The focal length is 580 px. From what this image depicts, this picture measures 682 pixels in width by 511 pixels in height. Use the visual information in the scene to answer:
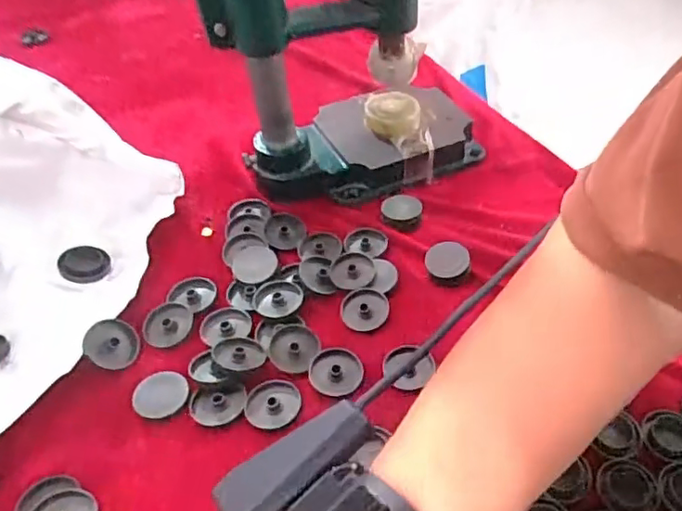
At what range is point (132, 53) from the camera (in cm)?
78.1

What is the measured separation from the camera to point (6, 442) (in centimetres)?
35.8

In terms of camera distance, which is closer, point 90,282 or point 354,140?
point 90,282

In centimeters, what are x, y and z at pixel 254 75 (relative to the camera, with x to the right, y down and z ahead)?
(-6.2, -13.3, 45.0)

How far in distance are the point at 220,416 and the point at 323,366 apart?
0.068m

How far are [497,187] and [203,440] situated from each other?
0.305 meters

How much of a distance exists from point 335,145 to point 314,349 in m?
0.206

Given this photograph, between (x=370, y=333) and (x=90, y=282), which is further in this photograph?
(x=90, y=282)

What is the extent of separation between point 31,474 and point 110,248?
18.1 cm

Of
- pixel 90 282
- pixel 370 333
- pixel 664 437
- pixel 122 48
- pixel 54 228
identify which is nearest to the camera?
pixel 664 437

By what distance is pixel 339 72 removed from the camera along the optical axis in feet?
2.188

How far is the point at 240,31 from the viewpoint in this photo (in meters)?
0.419

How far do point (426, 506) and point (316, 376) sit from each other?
6.82 inches

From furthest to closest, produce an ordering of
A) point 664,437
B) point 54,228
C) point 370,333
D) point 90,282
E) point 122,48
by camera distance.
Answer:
1. point 122,48
2. point 54,228
3. point 90,282
4. point 370,333
5. point 664,437

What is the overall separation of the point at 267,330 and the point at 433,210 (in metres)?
0.169

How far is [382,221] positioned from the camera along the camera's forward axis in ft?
1.555

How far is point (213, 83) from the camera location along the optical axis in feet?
2.199

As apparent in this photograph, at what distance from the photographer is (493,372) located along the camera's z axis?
0.745 feet

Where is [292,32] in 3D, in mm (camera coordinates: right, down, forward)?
(-32, -158, 428)

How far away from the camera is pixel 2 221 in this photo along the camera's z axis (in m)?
0.507

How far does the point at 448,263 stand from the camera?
0.425 meters

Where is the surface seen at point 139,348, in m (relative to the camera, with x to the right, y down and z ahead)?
(-0.131, 0.062, 0.407)

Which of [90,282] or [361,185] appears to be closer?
[90,282]
